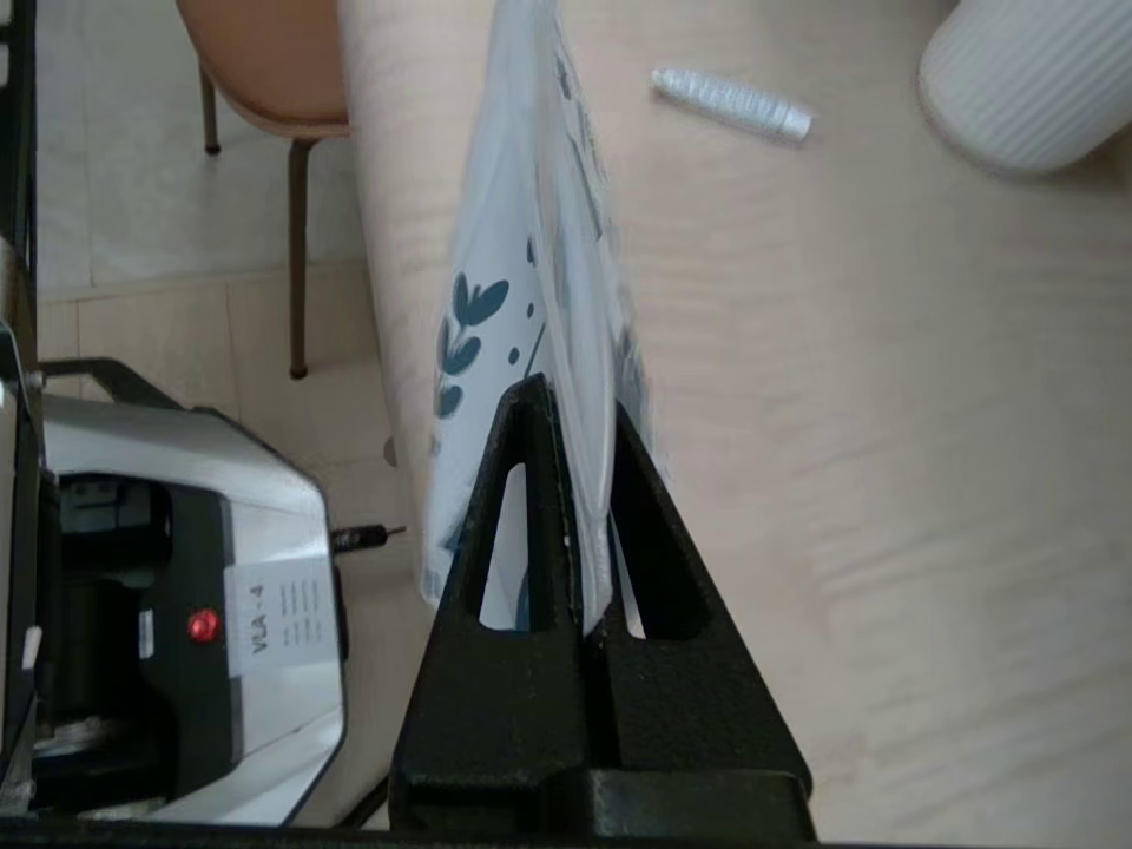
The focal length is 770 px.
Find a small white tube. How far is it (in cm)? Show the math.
Pixel: (722, 98)
Edges: (652, 77), (809, 127)
Apparent span = sqrt((809 - 652)^2 + (127 - 77)^2) = 165 px
True span: about 7.3 cm
Depth = focal length * true span / apparent span = 770 * 7.3 / 165 = 34.1 cm
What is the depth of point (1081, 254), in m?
0.347
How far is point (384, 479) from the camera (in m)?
1.068
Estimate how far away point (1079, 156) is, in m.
0.349
